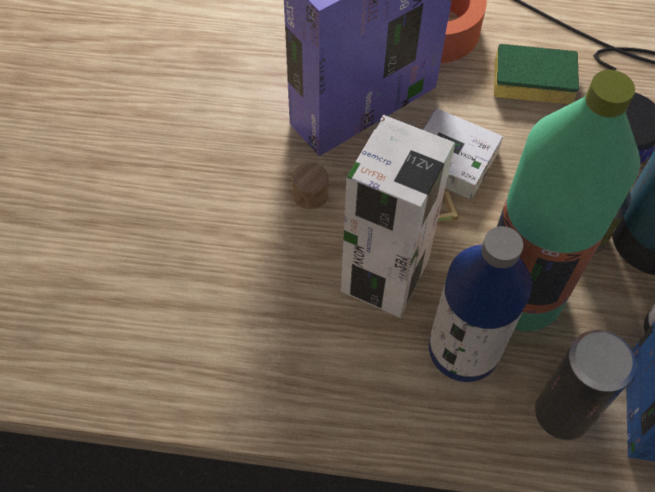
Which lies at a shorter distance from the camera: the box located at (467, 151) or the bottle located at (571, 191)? the bottle
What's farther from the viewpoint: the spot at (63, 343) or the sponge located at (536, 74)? the sponge located at (536, 74)
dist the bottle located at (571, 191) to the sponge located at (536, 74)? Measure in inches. approx. 14.7 in
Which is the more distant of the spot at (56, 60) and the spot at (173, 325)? the spot at (56, 60)
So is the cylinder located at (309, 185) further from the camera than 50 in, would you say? nope
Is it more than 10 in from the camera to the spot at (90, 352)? yep
